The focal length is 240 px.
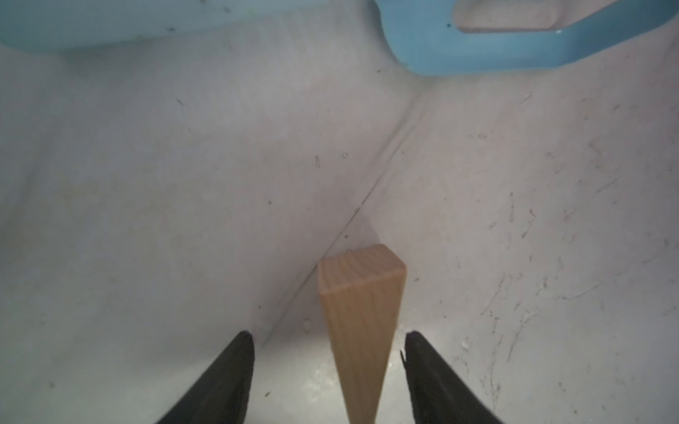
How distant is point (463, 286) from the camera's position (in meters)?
0.108

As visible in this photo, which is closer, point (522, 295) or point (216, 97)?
point (216, 97)

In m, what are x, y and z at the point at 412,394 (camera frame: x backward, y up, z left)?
(-0.092, -0.063, -0.027)

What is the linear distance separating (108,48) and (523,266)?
185mm

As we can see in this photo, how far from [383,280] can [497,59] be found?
0.089m

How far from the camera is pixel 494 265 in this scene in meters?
0.108

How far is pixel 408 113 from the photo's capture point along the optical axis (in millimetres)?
97

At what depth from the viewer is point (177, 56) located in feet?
0.285

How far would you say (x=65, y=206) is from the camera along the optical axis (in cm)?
8.9

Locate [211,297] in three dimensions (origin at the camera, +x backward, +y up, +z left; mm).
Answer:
(-99, -33, 53)

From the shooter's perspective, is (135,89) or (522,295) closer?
(135,89)

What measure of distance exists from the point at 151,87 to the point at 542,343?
194 millimetres

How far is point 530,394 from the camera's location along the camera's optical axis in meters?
0.118

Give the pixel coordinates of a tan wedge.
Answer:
[360, 313]

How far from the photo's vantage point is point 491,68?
9.4cm

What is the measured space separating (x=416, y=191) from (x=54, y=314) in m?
0.153

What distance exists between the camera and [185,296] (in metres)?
0.098

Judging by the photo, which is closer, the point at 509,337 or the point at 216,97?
the point at 216,97
